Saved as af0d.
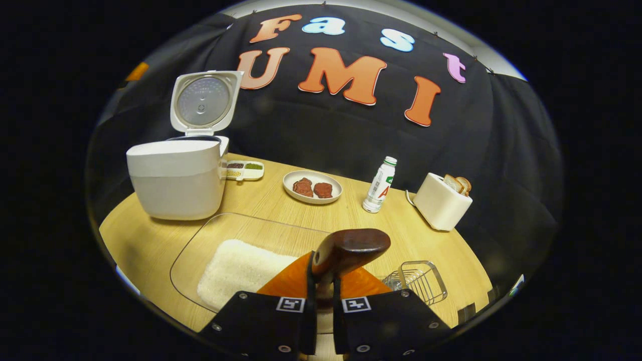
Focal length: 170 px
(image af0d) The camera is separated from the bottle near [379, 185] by 462 mm.
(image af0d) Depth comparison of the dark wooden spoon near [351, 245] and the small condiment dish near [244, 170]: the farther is the small condiment dish.
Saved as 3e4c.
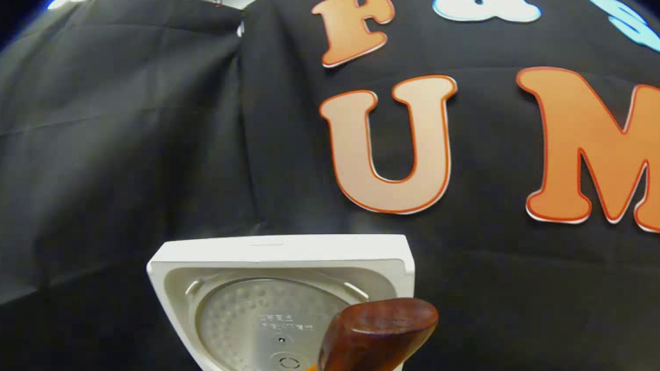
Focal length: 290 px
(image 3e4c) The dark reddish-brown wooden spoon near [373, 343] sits 65 mm from the camera.
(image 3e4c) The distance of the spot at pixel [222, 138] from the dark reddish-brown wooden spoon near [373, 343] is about 823 mm.
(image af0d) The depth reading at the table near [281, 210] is 416 mm.
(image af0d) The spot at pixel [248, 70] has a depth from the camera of 550 mm.
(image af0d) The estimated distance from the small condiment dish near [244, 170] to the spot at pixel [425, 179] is 732 mm.
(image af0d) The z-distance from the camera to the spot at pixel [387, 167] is 447 mm.
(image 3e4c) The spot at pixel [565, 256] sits 345 mm from the camera.
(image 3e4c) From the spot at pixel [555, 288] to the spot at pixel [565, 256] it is 75 mm.
